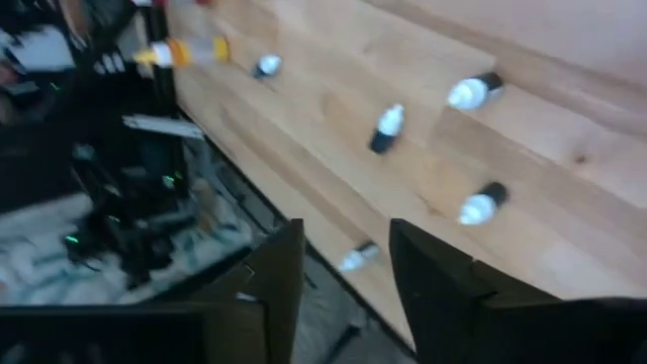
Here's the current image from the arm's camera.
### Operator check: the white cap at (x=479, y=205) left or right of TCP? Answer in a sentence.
Measured against the claw, the white cap at (x=479, y=205) lies right.

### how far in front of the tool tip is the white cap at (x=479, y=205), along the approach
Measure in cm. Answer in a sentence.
The along-axis distance from the fingertips to the white cap at (x=479, y=205) works out to 10.6 cm.

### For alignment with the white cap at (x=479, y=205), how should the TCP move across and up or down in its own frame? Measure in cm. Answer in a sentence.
To center the white cap at (x=479, y=205) on the tool axis, the gripper moves 9.6 cm right and 3.8 cm down.

